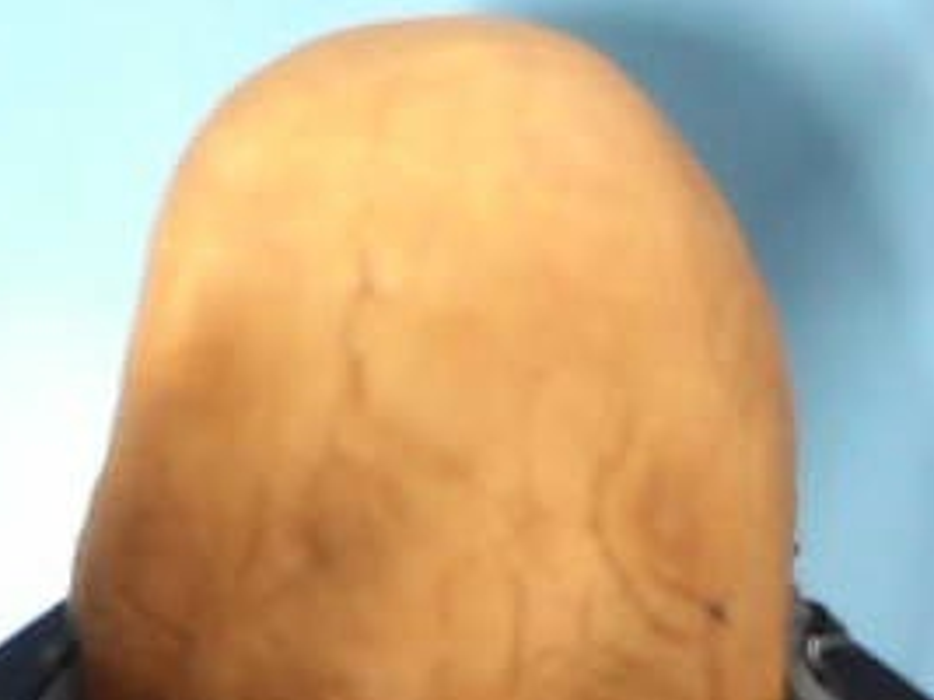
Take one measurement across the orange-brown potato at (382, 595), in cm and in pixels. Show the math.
Real size ≈ 4.8 cm
Endpoints: (75, 595), (788, 595)
Size in the image = 788 - 75 = 713 px
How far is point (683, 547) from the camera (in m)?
0.10
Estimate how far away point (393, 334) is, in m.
0.10
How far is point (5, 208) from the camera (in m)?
0.16
